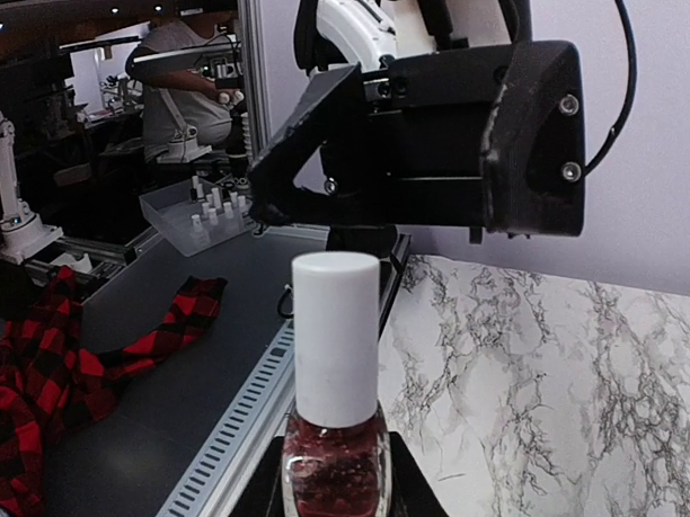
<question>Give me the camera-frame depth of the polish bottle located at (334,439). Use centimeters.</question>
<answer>Somewhere near 6.6 centimeters.</answer>
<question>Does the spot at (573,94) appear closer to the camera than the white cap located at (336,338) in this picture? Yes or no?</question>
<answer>no</answer>
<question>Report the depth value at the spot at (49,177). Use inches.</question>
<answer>Approximately 87.8 inches.</answer>
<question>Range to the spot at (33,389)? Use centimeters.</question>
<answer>35.8 centimeters or so.</answer>
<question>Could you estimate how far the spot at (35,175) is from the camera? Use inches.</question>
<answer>85.2 inches from the camera.</answer>
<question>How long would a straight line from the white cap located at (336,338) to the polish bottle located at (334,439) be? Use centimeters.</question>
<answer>2.0 centimeters</answer>
